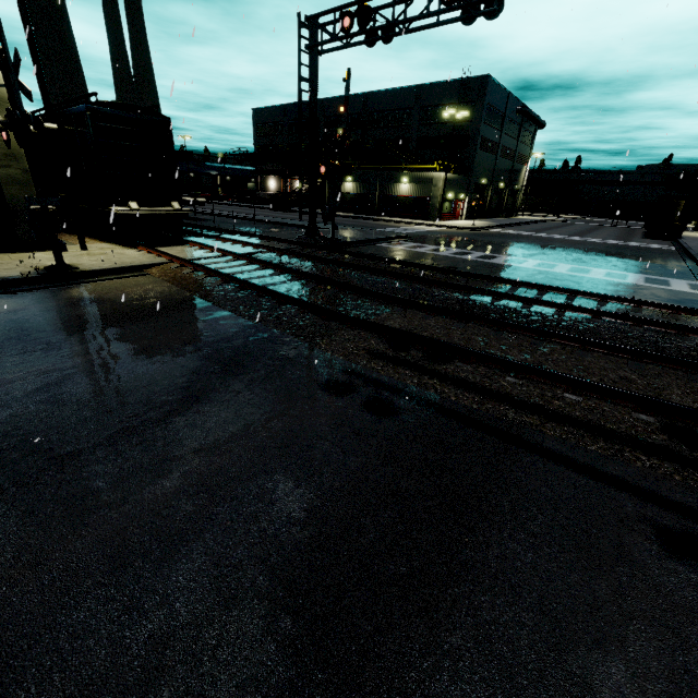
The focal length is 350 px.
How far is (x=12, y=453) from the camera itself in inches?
149

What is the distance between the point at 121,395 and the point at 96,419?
566 millimetres

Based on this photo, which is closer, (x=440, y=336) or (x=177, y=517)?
(x=177, y=517)

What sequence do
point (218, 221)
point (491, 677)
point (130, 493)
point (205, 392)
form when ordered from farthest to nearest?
point (218, 221) → point (205, 392) → point (130, 493) → point (491, 677)

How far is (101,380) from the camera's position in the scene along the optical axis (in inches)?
206

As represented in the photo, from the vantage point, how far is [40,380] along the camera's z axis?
515 cm

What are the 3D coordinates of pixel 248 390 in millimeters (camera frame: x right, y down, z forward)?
(-1490, 620, 5156)

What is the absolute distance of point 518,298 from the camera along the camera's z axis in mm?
9539

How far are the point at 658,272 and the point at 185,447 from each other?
21.4 metres

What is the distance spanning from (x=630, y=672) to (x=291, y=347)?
5.69 m

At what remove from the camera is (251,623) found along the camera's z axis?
7.91 feet

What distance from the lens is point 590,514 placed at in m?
3.40

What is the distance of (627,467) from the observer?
404cm

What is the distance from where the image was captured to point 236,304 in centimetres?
867

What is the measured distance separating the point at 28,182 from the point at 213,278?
7.73 m

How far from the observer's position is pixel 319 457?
394cm

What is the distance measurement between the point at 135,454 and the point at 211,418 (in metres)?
0.91

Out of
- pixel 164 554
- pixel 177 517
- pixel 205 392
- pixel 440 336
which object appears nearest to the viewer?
pixel 164 554

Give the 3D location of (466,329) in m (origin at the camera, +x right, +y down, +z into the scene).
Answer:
(2.56, -0.42, 7.63)

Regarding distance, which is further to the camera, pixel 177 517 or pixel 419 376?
pixel 419 376

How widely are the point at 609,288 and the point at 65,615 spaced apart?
1599 centimetres

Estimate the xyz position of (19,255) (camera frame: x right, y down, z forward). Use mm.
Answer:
(-11100, -3137, 11742)

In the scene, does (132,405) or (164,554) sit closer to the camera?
(164,554)
